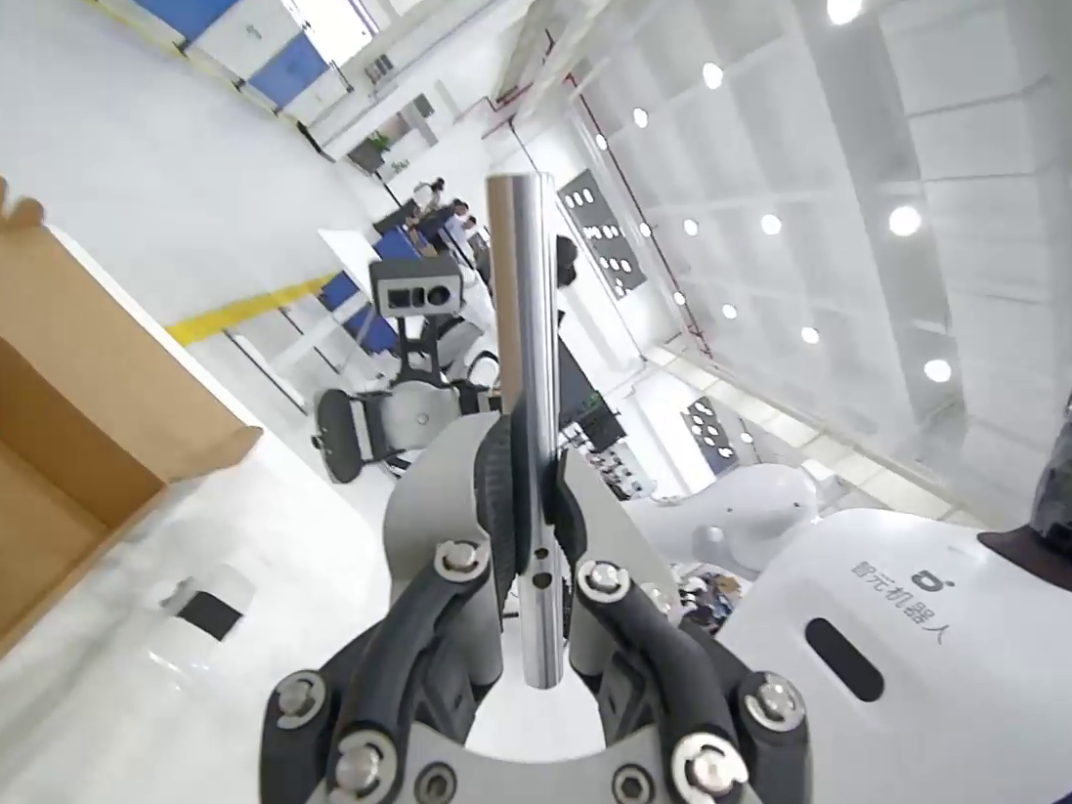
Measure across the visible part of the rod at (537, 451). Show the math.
Real size ≈ 14.4 cm
Edge pixels: (520, 175), (553, 686)
Size in the image = √((553 - 520)² + (686 - 175)²) = 512 px
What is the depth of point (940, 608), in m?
0.300
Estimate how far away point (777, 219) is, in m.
4.344
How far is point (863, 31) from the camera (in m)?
2.619
